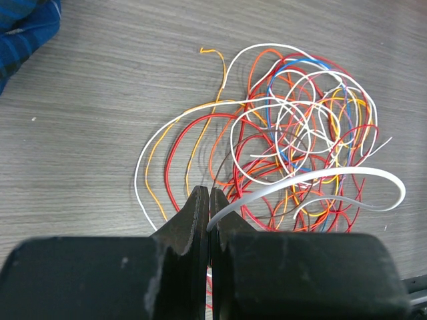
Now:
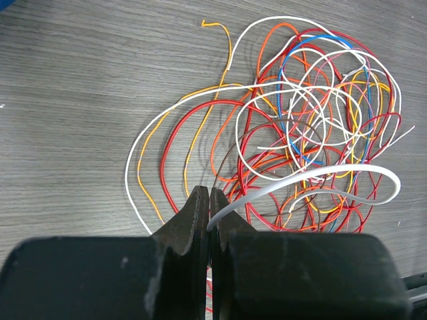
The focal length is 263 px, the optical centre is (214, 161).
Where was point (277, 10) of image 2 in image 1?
[264, 38]
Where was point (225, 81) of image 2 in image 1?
[221, 97]
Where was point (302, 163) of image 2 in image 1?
[291, 169]
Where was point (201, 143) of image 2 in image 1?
[201, 152]
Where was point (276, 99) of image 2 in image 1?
[265, 112]
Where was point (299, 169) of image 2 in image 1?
[288, 174]
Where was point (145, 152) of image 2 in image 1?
[152, 159]
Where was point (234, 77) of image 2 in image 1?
[228, 95]
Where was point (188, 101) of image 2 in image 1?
[189, 115]
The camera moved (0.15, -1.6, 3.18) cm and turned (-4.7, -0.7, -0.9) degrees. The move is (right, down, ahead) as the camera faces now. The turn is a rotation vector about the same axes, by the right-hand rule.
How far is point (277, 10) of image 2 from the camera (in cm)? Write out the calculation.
Same point in image 1: (264, 38)
Lens distortion: small
Corrected for the turn = (264, 38) rotated by (4.7, 0.7, 0.9) degrees = (272, 11)
Disparity in x = 272 - 277 = -5 px, too small to triangulate
Depth ~ 24.5 cm
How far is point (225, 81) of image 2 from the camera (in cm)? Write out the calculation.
Same point in image 1: (221, 97)
Lens distortion: small
Corrected for the turn = (221, 97) rotated by (4.7, 0.7, 0.9) degrees = (226, 74)
Disparity in y = 74 - 81 = -7 px, too small to triangulate
Depth ~ 23.7 cm
